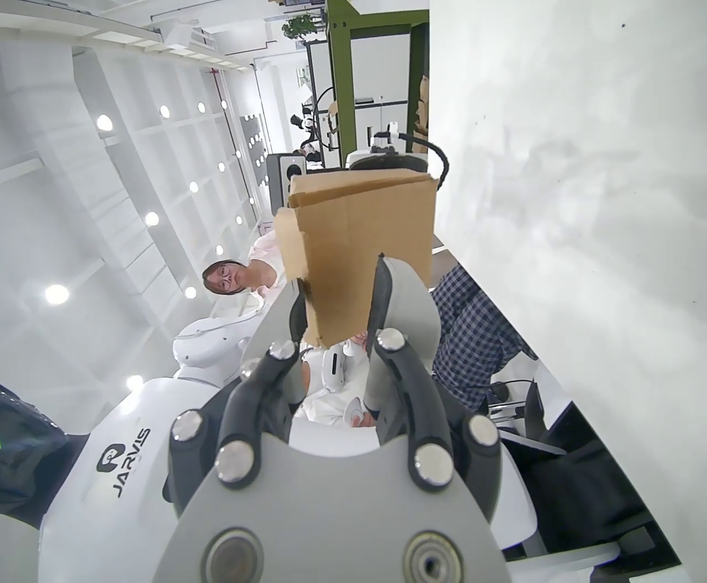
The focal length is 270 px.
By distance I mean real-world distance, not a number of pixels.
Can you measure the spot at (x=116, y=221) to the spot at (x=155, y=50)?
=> Around 313.6 centimeters
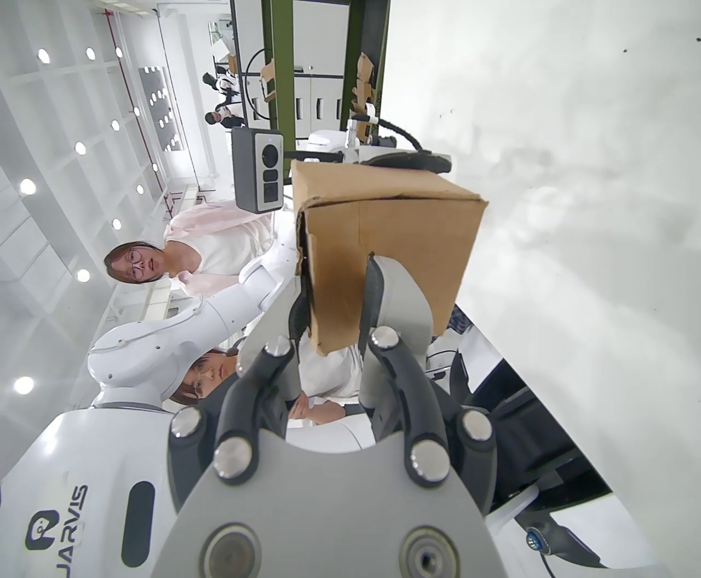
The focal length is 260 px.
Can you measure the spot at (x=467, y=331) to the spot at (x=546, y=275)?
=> Around 59.8 centimeters
